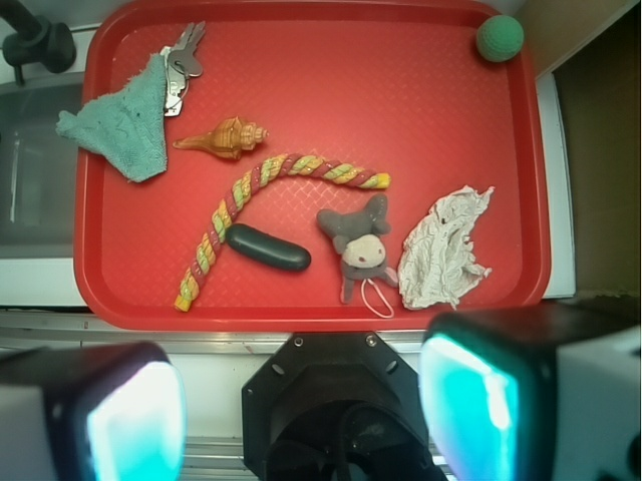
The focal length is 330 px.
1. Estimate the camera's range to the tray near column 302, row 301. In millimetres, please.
Approximately 273 mm.
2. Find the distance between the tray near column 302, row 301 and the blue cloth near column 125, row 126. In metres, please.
Approximately 0.206 m.
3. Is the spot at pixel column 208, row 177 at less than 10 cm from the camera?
Nope.
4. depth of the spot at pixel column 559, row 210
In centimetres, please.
Approximately 28.5 cm.
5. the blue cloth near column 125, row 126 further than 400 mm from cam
Nope.
